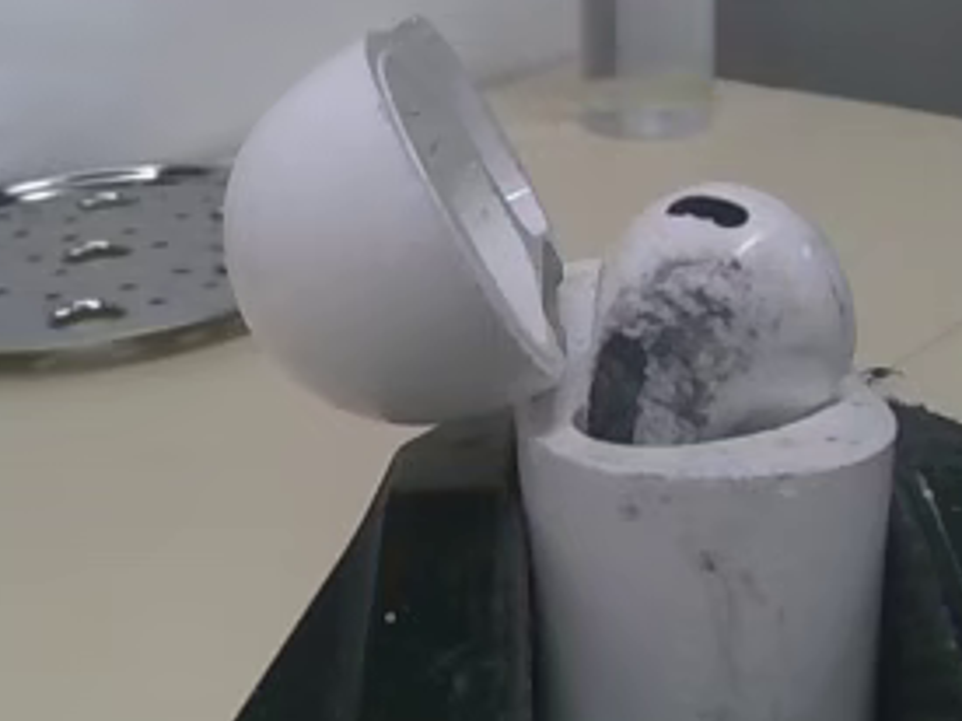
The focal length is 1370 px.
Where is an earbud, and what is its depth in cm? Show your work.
Location: (725, 306)
Edges: (596, 315), (851, 315)
Span in the image = 851 - 596 = 255 px
True span: about 1.4 cm
Depth = focal length * true span / span in the image = 1370 * 1.4 / 255 = 7.5 cm
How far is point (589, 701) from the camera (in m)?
0.073
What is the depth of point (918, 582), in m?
0.071
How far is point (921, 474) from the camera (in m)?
0.077
